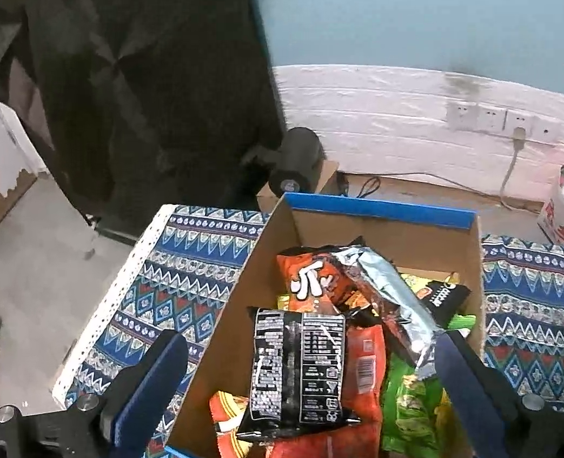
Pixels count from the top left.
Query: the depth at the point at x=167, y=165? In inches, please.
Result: 25.7 inches
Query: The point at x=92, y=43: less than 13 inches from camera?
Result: no
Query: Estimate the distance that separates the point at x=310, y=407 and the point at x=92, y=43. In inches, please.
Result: 24.6 inches
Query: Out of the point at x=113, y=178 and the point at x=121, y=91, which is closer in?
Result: the point at x=121, y=91
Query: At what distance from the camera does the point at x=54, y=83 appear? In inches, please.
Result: 19.9 inches
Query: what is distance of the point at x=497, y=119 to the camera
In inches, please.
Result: 28.6 inches
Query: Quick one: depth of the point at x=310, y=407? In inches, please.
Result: 7.9 inches
